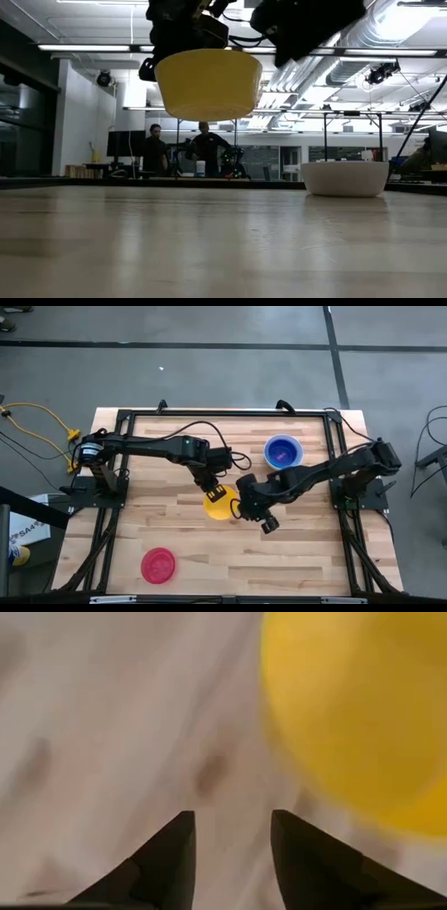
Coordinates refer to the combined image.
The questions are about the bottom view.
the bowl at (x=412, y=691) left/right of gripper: right
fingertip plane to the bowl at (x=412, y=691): 7 centimeters
